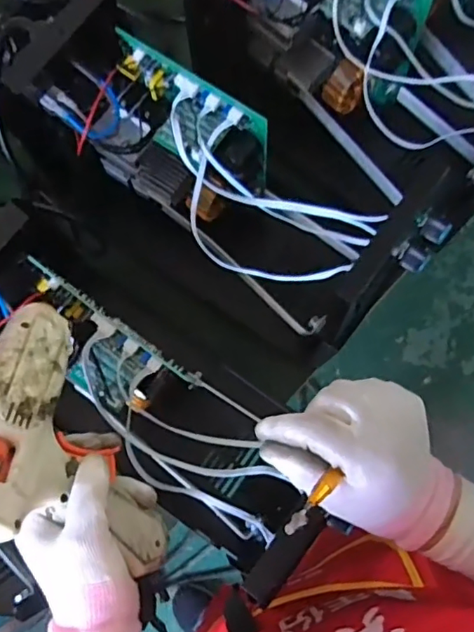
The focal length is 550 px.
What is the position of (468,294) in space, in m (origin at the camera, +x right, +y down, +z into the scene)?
(0.601, -0.053, 1.433)

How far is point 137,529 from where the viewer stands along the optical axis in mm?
370

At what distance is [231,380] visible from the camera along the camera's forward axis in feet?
1.856

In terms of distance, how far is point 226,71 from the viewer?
62.0 cm

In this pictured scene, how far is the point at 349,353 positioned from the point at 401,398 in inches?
42.73

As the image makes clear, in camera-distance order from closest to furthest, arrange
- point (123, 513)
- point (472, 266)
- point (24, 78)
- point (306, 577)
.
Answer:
1. point (123, 513)
2. point (24, 78)
3. point (306, 577)
4. point (472, 266)

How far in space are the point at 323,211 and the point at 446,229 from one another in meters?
0.096

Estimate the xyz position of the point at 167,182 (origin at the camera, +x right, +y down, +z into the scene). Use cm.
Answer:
(-7.3, -13.8, 57.7)

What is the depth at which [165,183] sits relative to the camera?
57.7cm

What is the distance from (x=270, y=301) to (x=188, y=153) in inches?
6.72

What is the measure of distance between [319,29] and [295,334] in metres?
0.308

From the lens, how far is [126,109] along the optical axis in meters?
0.525

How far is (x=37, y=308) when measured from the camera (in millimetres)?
387

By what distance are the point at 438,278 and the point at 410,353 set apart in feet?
0.708

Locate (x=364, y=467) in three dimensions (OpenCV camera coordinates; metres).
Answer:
(0.073, 0.087, 0.306)

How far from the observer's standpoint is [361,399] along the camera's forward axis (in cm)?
32.8

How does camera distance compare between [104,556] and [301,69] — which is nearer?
[104,556]

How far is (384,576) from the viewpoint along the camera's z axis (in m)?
0.476

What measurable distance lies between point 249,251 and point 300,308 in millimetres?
98

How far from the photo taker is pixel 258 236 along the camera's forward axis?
24.04 inches

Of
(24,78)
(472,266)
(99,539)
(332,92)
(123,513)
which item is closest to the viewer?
(99,539)

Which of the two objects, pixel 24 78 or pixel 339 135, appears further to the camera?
pixel 339 135

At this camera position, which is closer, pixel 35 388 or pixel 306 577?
pixel 35 388
